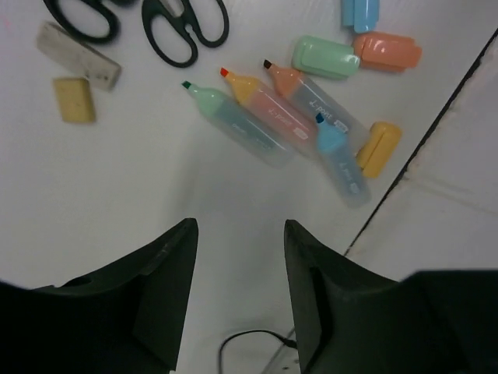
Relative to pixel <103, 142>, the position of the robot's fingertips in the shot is lower.
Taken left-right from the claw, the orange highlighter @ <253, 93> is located 0.3 in to the right.
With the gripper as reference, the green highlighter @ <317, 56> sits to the right.
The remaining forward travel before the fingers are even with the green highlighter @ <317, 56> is 4.8 in.
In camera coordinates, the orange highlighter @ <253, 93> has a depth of 8.8 in.
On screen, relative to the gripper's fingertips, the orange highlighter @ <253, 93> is higher.
